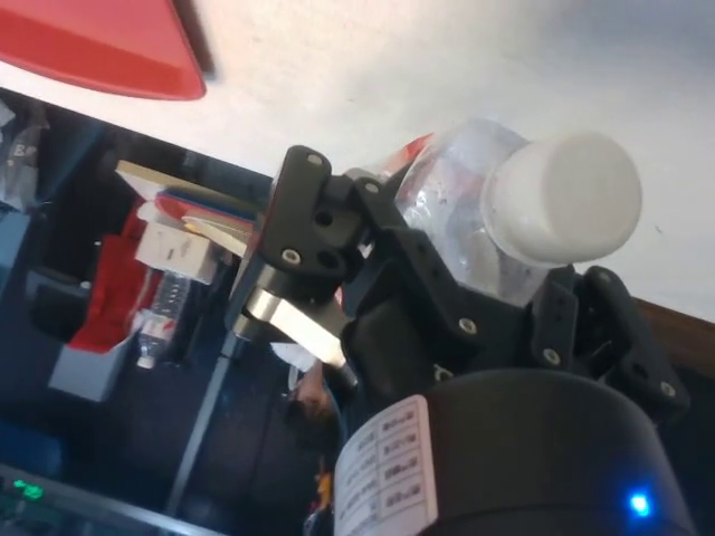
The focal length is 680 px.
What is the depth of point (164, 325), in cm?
159.1
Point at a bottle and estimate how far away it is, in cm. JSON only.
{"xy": [158, 332], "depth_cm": 158.5}
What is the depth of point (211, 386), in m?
4.43
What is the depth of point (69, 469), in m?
4.13
